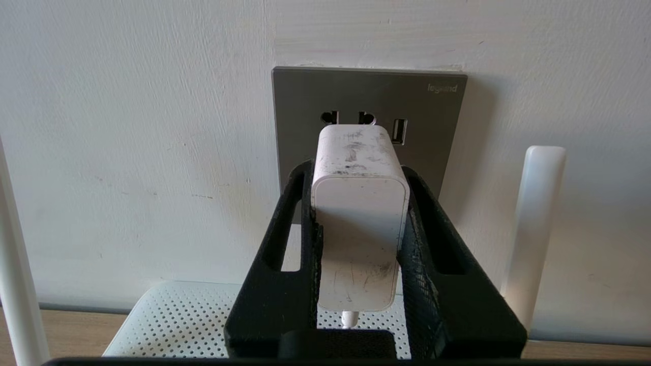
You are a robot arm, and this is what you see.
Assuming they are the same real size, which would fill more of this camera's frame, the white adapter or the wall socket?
the white adapter
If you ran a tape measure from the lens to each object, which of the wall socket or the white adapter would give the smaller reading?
the white adapter
